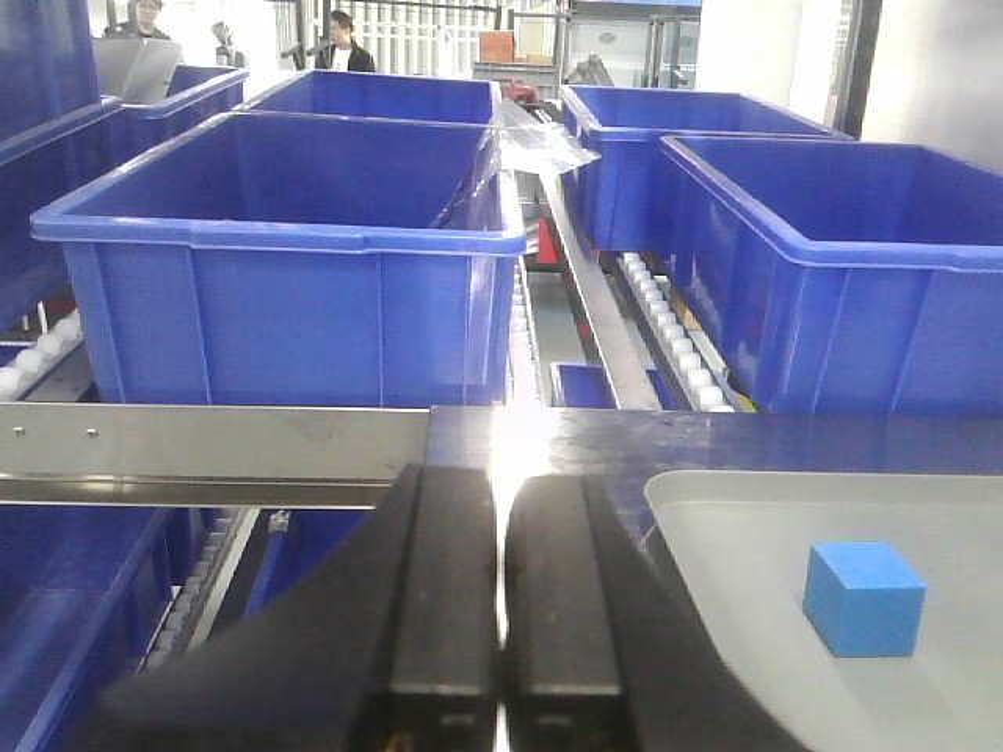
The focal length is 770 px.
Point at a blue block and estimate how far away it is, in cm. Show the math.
Pixel: (865, 596)
Edge pixels: (864, 541), (864, 655)
Apparent span = 655 - 541 = 114 px
Real span ≈ 4.8 cm
Distance from the camera = focal length · real span / apparent span = 770 · 4.8 / 114 = 32.4 cm
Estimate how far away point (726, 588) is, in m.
0.37
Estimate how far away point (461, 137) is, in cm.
95.5
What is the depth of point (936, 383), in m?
0.62
